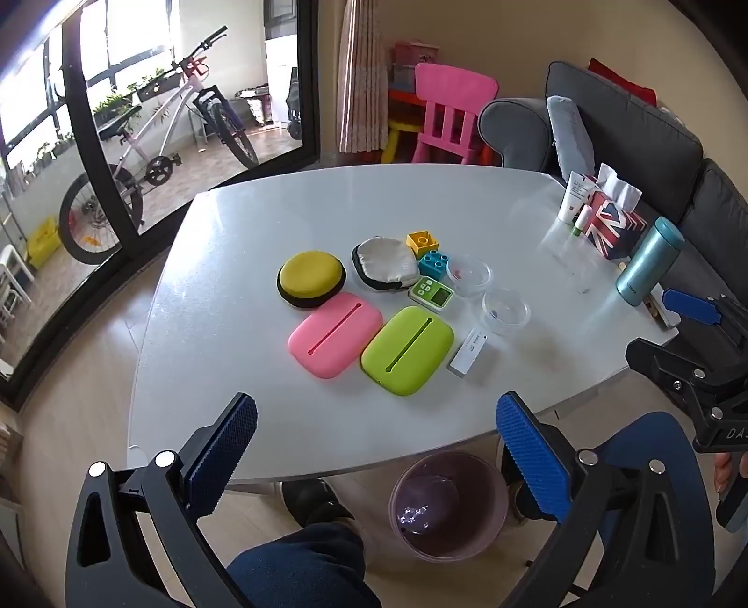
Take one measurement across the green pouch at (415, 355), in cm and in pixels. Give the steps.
Real size ≈ 6.8 cm
Opposite edges: (382, 328), (434, 371)
Size in the image = √((434 − 382)² + (371 − 328)²) = 67 px
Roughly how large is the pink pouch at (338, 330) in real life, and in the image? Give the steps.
Real size ≈ 9.6 cm
Opposite edges: (303, 366), (367, 302)
Size in the image = √((367 − 303)² + (366 − 302)²) = 91 px
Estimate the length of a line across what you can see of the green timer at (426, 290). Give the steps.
Real size ≈ 4.4 cm
Opposite edges: (415, 284), (447, 303)
Size in the image = √((447 − 415)² + (303 − 284)²) = 37 px
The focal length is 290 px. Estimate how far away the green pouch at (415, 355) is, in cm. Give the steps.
Distance from the camera = focal length × real size / size in the image = 290 × 6.8 / 67 = 29.4 cm
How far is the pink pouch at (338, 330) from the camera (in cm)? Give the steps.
Distance from the camera = focal length × real size / size in the image = 290 × 9.6 / 91 = 30.6 cm
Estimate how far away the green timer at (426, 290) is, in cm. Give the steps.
Distance from the camera = focal length × real size / size in the image = 290 × 4.4 / 37 = 34.5 cm
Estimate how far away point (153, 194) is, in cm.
116.7
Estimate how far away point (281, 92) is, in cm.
158.0
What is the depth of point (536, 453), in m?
0.075
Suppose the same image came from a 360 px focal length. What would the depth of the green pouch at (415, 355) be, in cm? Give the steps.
Distance from the camera = focal length × real size / size in the image = 360 × 6.8 / 67 = 36.5 cm
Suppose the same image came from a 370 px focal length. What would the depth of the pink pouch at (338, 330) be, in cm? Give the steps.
Distance from the camera = focal length × real size / size in the image = 370 × 9.6 / 91 = 39.0 cm
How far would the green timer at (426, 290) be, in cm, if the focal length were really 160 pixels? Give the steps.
Distance from the camera = focal length × real size / size in the image = 160 × 4.4 / 37 = 19.0 cm
